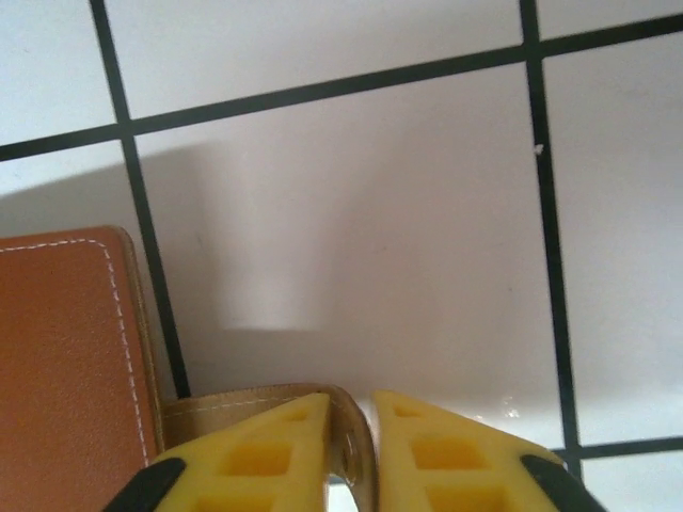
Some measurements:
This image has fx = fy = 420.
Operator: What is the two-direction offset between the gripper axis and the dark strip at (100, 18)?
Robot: The gripper should go 6.0cm to the left and 8.0cm up.
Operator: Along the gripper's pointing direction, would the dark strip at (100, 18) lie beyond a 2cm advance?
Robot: yes
